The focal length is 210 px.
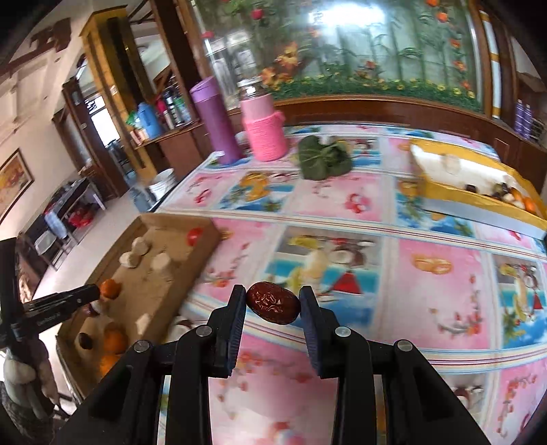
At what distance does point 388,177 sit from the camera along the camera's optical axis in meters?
0.30

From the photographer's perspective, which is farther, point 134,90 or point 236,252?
point 134,90

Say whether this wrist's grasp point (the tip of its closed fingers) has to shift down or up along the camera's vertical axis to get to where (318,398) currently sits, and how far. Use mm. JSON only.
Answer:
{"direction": "down", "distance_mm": 97}

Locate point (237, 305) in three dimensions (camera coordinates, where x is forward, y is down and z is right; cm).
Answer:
(9.7, 3.4, -1.6)

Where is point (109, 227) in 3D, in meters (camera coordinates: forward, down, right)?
(2.275, -0.126, -2.231)

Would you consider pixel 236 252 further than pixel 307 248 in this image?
Yes

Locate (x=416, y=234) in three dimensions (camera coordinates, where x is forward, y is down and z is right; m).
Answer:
(0.216, -0.002, 0.181)

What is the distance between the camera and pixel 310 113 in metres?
1.08

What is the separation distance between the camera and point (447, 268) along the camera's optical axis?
0.17 meters

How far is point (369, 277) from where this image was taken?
0.20 metres

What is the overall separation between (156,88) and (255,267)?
92.00 inches

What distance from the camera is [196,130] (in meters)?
1.32

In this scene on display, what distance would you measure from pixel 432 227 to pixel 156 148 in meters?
2.31

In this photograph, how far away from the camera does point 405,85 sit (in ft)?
2.51

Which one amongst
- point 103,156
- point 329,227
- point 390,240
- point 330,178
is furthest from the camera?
point 103,156

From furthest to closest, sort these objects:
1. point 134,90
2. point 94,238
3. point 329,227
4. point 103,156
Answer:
point 103,156 → point 94,238 → point 134,90 → point 329,227

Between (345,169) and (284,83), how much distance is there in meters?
1.10

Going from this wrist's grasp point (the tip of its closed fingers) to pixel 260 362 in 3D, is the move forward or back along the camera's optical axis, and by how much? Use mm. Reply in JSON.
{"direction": "forward", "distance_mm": 38}

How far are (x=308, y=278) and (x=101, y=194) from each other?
4.46 meters

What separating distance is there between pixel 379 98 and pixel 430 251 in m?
1.09

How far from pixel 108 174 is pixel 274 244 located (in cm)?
390.2

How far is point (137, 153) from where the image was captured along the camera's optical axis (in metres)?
1.79

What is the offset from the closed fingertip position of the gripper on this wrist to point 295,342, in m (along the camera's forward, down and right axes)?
(0.045, 0.061, 0.021)

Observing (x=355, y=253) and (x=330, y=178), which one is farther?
(x=330, y=178)

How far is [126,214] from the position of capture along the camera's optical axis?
7.642ft

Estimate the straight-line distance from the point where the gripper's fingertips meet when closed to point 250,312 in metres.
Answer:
0.09

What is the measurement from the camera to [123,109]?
1.39 metres
